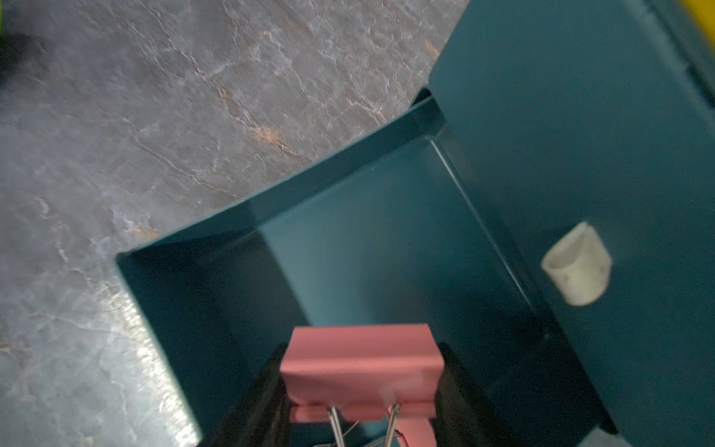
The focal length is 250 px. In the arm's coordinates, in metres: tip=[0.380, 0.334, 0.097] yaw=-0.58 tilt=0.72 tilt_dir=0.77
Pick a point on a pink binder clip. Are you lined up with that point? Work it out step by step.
Pink binder clip: at (362, 367)
Spot straight below the gripper: (361, 360)
Error right in the picture ≈ -0.005 m
Error up in the picture ≈ 0.005 m, after correcting for the viewing angle (in raw pixels, the point is below the landing spot)
Picture right, in the arm's axes = (cos(yaw), sin(yaw)) = (cos(-0.58), sin(-0.58)) = (0.836, -0.548)
Picture up, in the arm's axes = (-sin(yaw), cos(yaw)) = (0.548, 0.836)
Move = error right * picture right + error up * picture up = -0.005 * (0.836, -0.548) + 0.005 * (0.548, 0.836) = (-0.001, 0.007) m
New position = tip + move = (0.380, 0.334) + (-0.001, 0.007) = (0.379, 0.341) m
Length of the move = sqrt((-0.001)^2 + 0.007^2) = 0.007 m
Lined up (within 0.02 m)? 0.007 < 0.02, so yes
